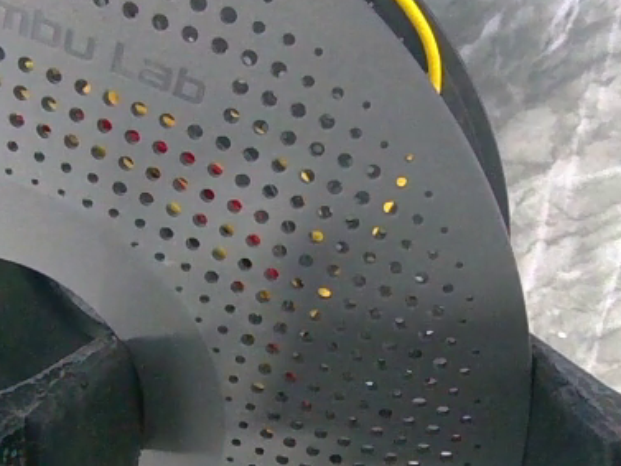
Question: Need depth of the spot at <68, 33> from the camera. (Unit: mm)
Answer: roughly 105 millimetres

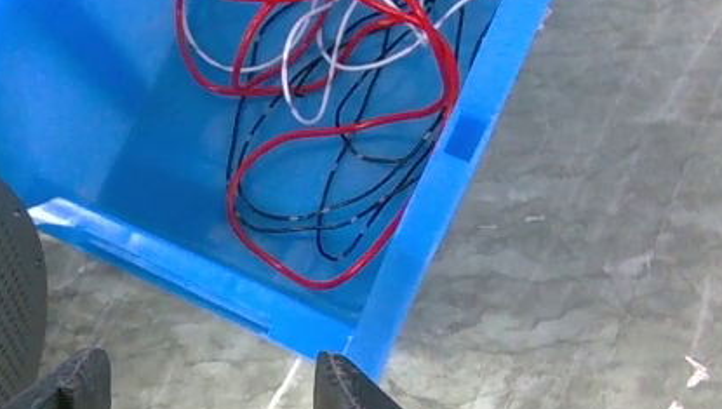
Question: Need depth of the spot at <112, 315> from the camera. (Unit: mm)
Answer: roughly 299 millimetres

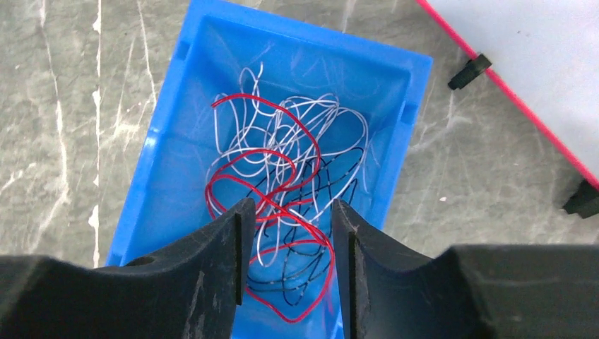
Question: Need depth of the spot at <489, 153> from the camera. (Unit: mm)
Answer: roughly 286 millimetres

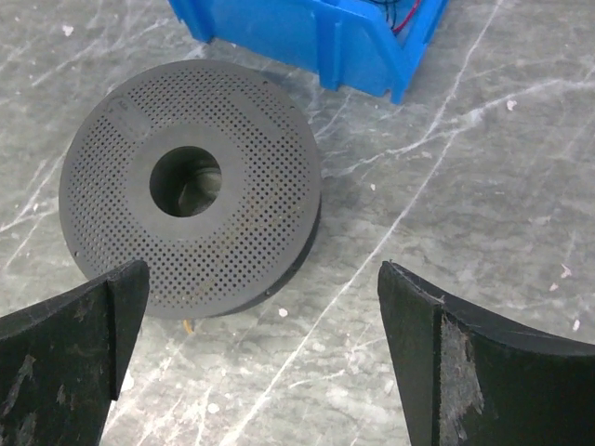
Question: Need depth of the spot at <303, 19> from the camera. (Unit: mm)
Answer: roughly 295 millimetres

